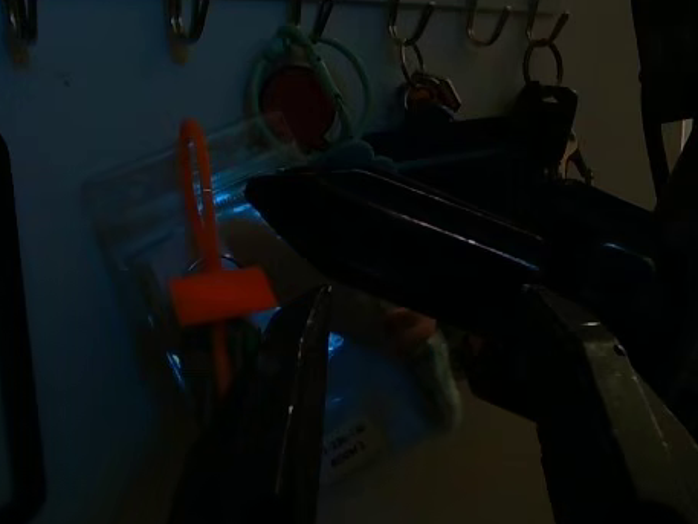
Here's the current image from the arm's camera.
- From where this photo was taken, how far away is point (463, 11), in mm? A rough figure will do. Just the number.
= 244
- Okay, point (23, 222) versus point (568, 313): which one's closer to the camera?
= point (568, 313)
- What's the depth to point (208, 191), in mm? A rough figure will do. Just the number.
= 186
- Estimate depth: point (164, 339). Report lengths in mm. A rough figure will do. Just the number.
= 187
